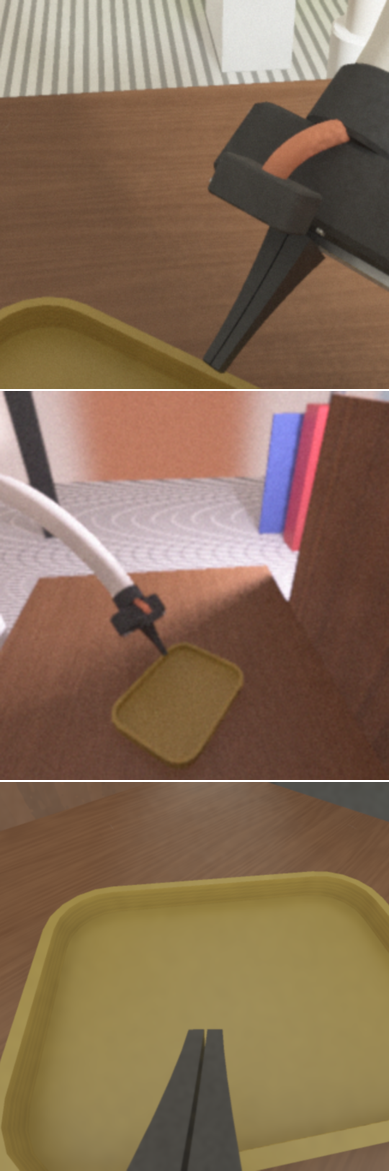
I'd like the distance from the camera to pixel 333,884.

23.6 cm.

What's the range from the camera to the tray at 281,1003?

18.0 cm.

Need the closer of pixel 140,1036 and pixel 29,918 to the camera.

Pixel 140,1036.

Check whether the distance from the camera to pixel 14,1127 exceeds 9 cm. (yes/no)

Yes.

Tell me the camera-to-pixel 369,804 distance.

44.7 cm.

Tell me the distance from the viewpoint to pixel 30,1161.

12.9 cm.

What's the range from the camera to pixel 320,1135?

11.4 cm.

